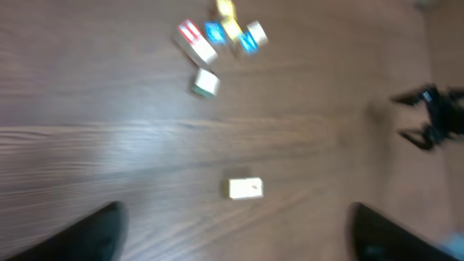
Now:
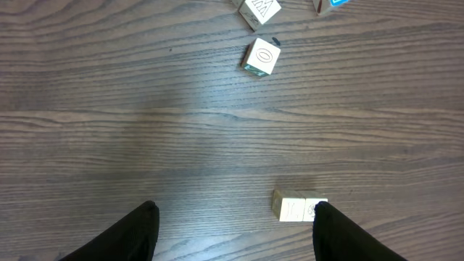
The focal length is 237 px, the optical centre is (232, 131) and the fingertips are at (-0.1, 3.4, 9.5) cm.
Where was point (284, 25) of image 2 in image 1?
[217, 63]
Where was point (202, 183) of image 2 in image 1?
[169, 178]
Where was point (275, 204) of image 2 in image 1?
[224, 188]
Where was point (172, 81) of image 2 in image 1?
[140, 100]
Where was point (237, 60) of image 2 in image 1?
[187, 85]
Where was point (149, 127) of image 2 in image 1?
[123, 136]
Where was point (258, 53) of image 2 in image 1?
[203, 79]
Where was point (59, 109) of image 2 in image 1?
[44, 124]
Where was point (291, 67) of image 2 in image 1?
[224, 90]
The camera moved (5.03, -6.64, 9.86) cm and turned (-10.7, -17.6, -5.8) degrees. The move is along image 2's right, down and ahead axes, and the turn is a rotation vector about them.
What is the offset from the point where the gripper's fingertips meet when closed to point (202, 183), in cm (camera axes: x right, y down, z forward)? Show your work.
Match in image 1: (169, 178)
Lens distortion: small
Without the rotation = (169, 178) rotated by (10.7, 17.6, 5.8) degrees = (242, 129)
Shift in y = 129 - 183 = -54 px
Pixels from centre = 129 - 131 = -2 px
Depth = (focal length × move down - pixels from centre × move ahead) / shift = (237 × (-6.64) - (-2) × 9.86) / (-54) = (-1573.68 - (-19.72)) / (-54) = -1553.96 / (-54) = 28.8 cm
Right of the camera = (x - centre x) × depth / focal length = (202 - 232) × 28.8 / 237 = -3.6 cm
Down from the camera = (y - centre y) × depth / focal length = (183 - 131) × 28.8 / 237 = 6.3 cm
From the fingertips = (right, down, depth) - fingertips = (-3.6, 6.3, 28.8) - (-0.1, 3.4, 9.5) = (-3.5, 2.9, 19.3) cm
Is that point where the fingertips would close? no
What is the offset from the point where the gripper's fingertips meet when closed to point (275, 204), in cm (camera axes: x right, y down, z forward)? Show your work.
Match in image 1: (224, 188)
Lens distortion: small
Without the rotation = (224, 188) rotated by (10.7, 17.6, 5.8) degrees = (294, 146)
Shift in y = 146 - 204 = -58 px
Pixels from centre = 146 - 131 = 15 px
Depth = (focal length × move down - pixels from centre × move ahead) / shift = (237 × (-6.64) - 15 × 9.86) / (-58) = (-1573.68 - 147.9) / (-58) = -1721.58 / (-58) = 29.7 cm
Right of the camera ≈ 5.3 cm
Down from the camera ≈ 9.3 cm
From the fingertips = (right, down, depth) - fingertips = (5.3, 9.3, 29.7) - (-0.1, 3.4, 9.5) = (5.4, 5.9, 20.2) cm
Is that point where the fingertips would close? no
